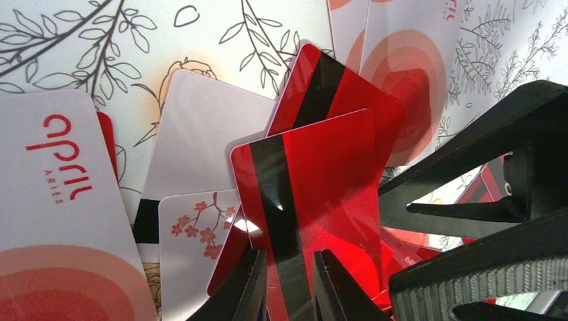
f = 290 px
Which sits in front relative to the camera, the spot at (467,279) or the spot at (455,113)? The spot at (467,279)
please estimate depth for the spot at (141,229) 7.7 centimetres
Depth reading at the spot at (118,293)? 7.8 centimetres
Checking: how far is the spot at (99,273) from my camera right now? 7.4 centimetres
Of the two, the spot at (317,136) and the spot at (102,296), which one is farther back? The spot at (317,136)
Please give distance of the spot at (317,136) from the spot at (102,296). 7.7 centimetres
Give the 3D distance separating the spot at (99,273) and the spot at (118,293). 0.8 centimetres
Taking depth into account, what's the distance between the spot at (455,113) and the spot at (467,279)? 9.4 centimetres
